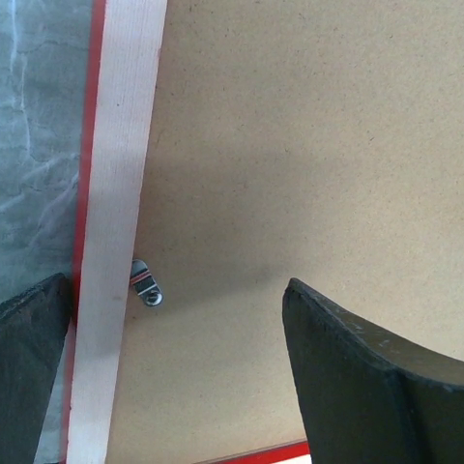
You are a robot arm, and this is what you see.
How far to the left or right of where the gripper is pointing is the small metal clip? In cm, please. Answer: left by 1.2 cm
